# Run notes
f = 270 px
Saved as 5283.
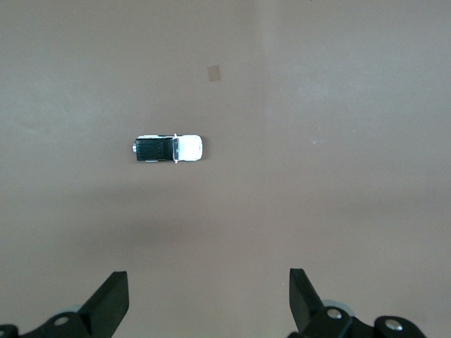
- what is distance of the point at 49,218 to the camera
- Around 58.7 cm.
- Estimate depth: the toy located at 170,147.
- Around 52.1 cm.
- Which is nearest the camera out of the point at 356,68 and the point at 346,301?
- The point at 356,68.
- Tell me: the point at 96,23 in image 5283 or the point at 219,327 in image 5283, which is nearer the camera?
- The point at 96,23 in image 5283.
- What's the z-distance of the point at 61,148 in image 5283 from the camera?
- Around 56.3 cm.
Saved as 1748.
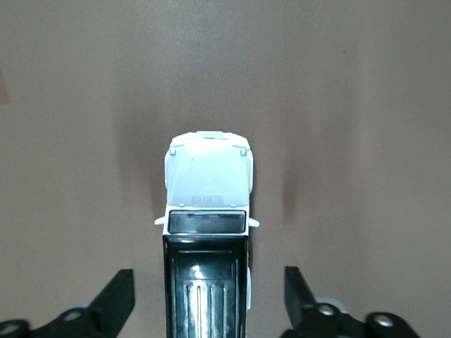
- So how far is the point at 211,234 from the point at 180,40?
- Around 11.7 cm.
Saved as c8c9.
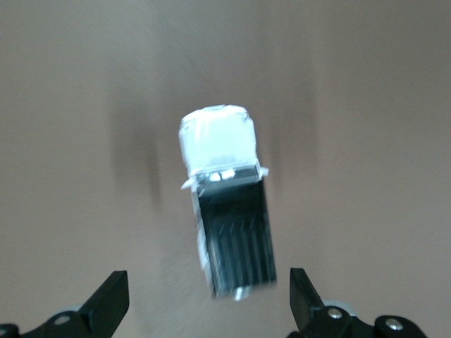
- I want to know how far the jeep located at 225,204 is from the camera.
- Around 14.0 cm.
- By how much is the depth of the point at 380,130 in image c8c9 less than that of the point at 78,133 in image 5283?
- 33.5 cm.
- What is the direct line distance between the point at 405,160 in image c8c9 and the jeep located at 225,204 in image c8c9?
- Around 17.5 cm.
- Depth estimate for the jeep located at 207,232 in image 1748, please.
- Around 13.8 cm.
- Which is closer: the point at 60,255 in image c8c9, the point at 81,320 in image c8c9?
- The point at 81,320 in image c8c9.
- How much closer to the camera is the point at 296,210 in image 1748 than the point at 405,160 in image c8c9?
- 4.4 cm.
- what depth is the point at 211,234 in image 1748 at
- Around 13.8 cm.
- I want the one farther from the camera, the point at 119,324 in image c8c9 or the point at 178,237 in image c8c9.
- The point at 178,237 in image c8c9.
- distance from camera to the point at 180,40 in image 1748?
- Around 16.6 cm.
